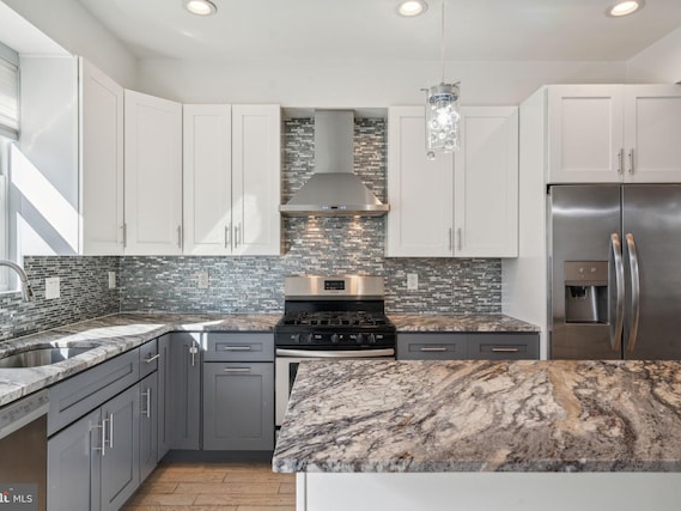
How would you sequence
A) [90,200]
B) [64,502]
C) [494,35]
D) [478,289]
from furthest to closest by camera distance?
[478,289], [494,35], [90,200], [64,502]

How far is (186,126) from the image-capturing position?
2934 mm

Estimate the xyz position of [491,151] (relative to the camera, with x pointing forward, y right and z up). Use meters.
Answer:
(2.95, 1.04, 0.72)

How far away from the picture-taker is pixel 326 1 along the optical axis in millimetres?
2339

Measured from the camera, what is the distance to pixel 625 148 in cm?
257

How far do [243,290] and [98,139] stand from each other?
1386 millimetres

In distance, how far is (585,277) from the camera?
8.18 feet

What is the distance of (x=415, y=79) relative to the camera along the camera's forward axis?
3129 millimetres

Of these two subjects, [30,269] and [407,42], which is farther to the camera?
[407,42]

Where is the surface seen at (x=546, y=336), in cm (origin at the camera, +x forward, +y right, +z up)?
(257, 124, -49)

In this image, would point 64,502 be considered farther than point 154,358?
No

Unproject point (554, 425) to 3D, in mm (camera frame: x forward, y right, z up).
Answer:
(1019, 510, -405)

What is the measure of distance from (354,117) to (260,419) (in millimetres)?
2233

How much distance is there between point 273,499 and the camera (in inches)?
92.4

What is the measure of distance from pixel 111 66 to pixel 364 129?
5.78 feet

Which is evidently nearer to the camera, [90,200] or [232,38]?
[90,200]

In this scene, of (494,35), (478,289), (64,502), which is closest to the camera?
(64,502)

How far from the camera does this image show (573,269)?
250 centimetres

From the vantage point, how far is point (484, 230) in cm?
295

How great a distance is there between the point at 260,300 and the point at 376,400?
84.2 inches

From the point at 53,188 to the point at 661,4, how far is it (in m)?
3.43

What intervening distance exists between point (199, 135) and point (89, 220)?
3.23 feet

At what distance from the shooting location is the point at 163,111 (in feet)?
9.37
